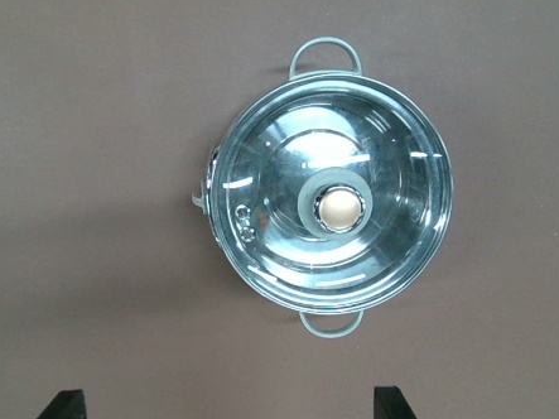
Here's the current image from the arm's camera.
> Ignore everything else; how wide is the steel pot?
244 millimetres
